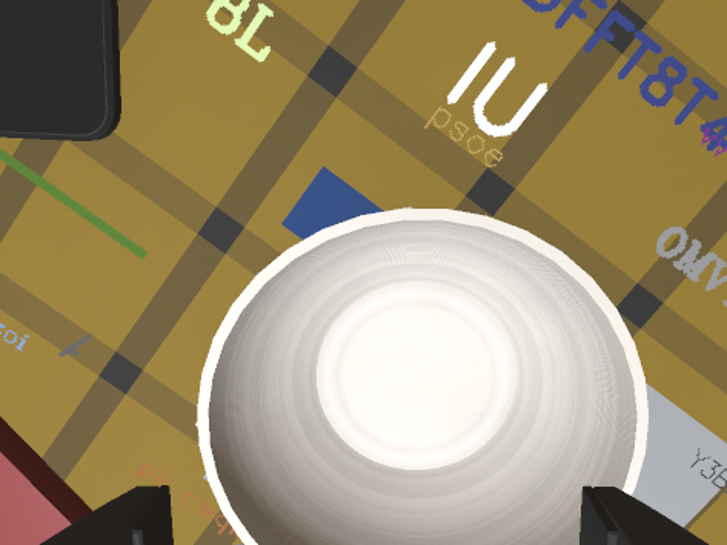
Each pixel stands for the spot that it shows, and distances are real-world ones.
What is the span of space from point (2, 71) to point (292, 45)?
84mm

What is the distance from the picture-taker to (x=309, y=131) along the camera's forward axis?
20.1 centimetres

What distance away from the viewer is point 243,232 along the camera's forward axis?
209 mm

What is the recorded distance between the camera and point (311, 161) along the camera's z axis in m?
0.20

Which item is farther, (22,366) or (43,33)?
(22,366)

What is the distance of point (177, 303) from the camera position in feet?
0.70

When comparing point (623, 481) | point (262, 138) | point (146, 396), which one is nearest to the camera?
point (623, 481)

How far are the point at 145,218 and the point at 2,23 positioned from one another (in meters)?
0.07

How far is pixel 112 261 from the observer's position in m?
0.21

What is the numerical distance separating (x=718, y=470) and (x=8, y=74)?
0.25 m

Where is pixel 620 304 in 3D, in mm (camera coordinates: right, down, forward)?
(81, 10, 209)

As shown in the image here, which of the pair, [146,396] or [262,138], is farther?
[146,396]

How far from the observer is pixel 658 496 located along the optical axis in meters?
0.22

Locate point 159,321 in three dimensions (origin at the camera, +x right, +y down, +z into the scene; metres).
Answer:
(-0.066, 0.016, 0.217)

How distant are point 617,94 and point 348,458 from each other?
0.14 meters

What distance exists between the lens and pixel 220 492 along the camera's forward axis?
0.18 meters

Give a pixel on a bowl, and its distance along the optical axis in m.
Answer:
[420,395], 0.214 m

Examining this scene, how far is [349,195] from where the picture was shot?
0.672ft
